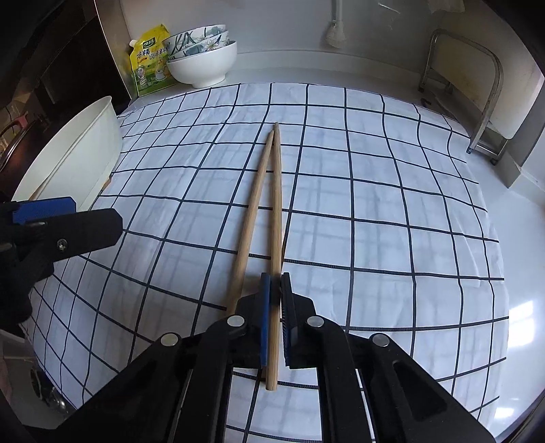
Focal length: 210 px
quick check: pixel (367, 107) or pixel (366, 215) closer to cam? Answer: Pixel (366, 215) is closer to the camera.
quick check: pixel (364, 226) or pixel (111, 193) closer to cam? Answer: Pixel (364, 226) is closer to the camera.
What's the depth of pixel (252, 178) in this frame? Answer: Roughly 17.3cm.
